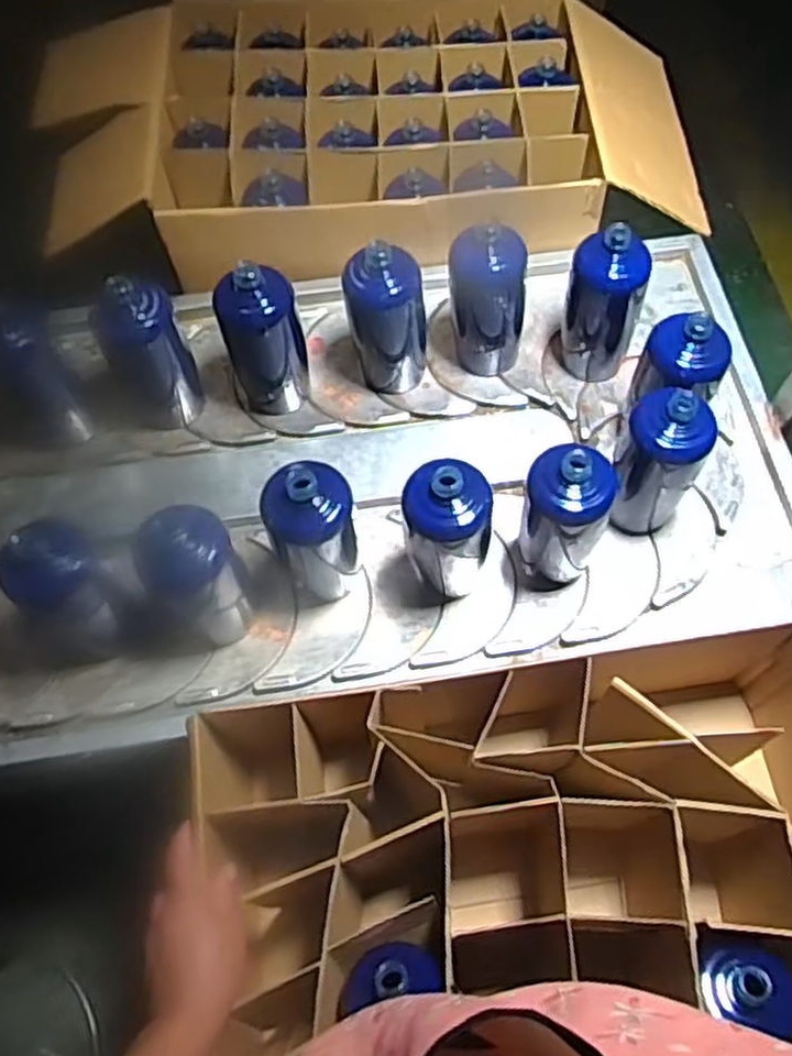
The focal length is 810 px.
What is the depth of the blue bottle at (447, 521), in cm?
78.6
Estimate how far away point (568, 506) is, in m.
0.75
